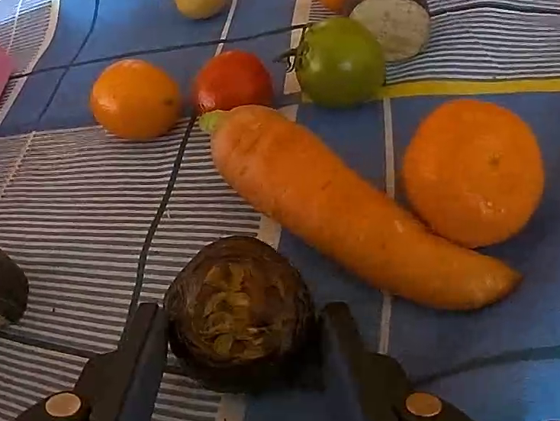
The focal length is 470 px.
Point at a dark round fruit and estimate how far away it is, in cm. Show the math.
Pixel: (241, 322)
Edge pixels: (186, 366), (289, 263)
Span in pixels = sqrt((289 - 186)^2 + (366 - 263)^2) = 146 px
Real span ≈ 3.7 cm
Depth = focal length * real span / span in pixels = 470 * 3.7 / 146 = 11.9 cm
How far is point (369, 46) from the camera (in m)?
0.154
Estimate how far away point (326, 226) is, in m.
0.125
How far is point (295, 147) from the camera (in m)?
0.136
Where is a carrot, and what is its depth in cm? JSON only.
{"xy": [352, 207], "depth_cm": 12.2}
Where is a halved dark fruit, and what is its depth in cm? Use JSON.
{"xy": [394, 16], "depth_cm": 15.8}
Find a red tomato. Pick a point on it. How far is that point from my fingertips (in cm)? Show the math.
Where the fingertips would meet: at (245, 318), depth ≈ 12.9 cm
Red tomato: at (233, 81), depth ≈ 17.0 cm
Ahead = object depth - fingertip depth = 17.0 - 12.9 = 4.1 cm
Right of the fingertips ≈ -0.4 cm
Down from the fingertips ≈ -7.6 cm
Straight-line distance = sqrt(ahead^2 + right^2 + down^2) = sqrt(4.1^2 + (-0.4)^2 + (-7.6)^2) = 8.6 cm
